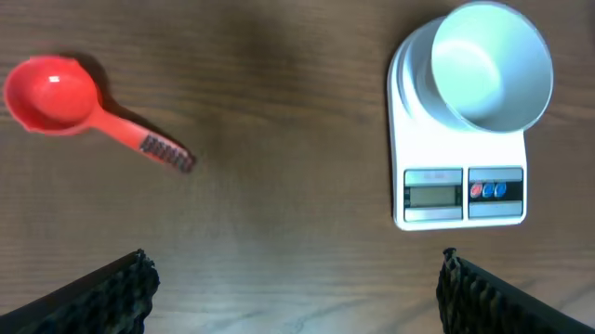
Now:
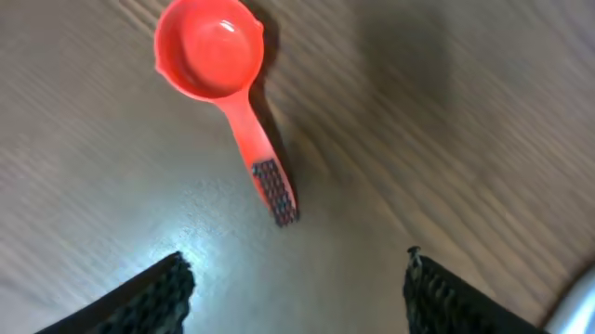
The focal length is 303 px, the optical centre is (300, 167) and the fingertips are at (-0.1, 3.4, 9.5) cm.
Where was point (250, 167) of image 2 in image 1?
[138, 148]
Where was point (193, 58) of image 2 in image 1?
[51, 112]
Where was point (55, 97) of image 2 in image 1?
out of view
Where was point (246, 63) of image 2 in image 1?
[89, 92]
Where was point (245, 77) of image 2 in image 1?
[93, 100]
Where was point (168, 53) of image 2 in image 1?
[29, 117]
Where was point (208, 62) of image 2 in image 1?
[63, 107]
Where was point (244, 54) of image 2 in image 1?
[83, 88]
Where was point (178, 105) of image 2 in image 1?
[62, 145]
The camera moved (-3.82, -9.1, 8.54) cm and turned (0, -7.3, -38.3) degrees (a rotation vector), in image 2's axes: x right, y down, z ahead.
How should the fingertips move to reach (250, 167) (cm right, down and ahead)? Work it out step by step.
Match in image 1: (138, 148)
Lens distortion: small
Without the rotation = (138, 148) rotated by (0, 7.3, 38.3) degrees = (225, 70)
Disparity in y = 70 − 167 = -97 px
Pixels from centre = 70 − 167 = -97 px
Depth = (focal length × move down − pixels from centre × move ahead) / disparity = (303 × (-9.1) − (-97) × 8.54) / (-97) = (-2757.3 − (-828.38)) / (-97) = -1928.92 / (-97) = 19.9 cm
Right of the camera = (x − centre x) × depth / focal length = (250 − 300) × 19.9 / 303 = -3.3 cm
Down from the camera = (y − centre y) × depth / focal length = (167 − 167) × 19.9 / 303 = 0.0 cm
Offset = (right, down, depth) − fingertips = (-3.3, 0.0, 19.9) − (-0.1, 3.4, 9.5) = (-3.2, -3.4, 10.4) cm
If I closed now, would that point be between the fingertips? no
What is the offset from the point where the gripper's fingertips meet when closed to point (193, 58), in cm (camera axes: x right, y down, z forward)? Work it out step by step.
Match in image 1: (51, 112)
Lens distortion: small
Without the rotation = (51, 112) rotated by (0, 7.3, 38.3) degrees = (185, -4)
Disparity in y = -4 − 58 = -62 px
Pixels from centre = -4 − 167 = -171 px
Depth = (focal length × move down − pixels from centre × move ahead) / disparity = (303 × (-9.1) − (-171) × 8.54) / (-62) = (-2757.3 − (-1460.34)) / (-62) = -1296.96 / (-62) = 20.9 cm
Right of the camera = (x − centre x) × depth / focal length = (193 − 300) × 20.9 / 303 = -7.4 cm
Down from the camera = (y − centre y) × depth / focal length = (58 − 167) × 20.9 / 303 = -7.5 cm
Offset = (right, down, depth) − fingertips = (-7.4, -7.5, 20.9) − (-0.1, 3.4, 9.5) = (-7.3, -10.9, 11.4) cm
If I closed now, would that point be between the fingertips? no
